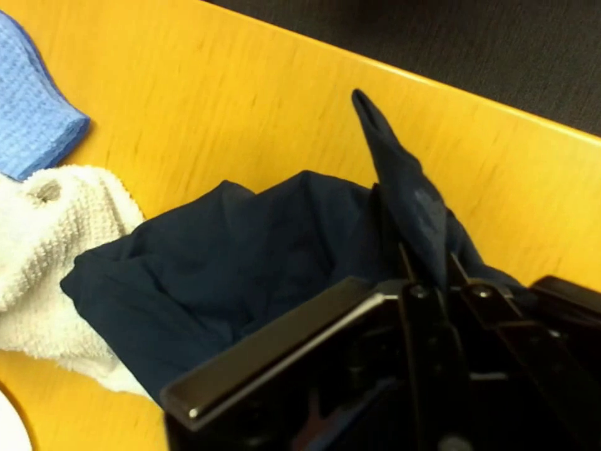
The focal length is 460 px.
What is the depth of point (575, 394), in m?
0.081
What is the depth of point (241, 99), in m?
0.296
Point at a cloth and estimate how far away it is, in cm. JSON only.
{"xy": [24, 224], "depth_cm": 27.3}
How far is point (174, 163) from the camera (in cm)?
31.3
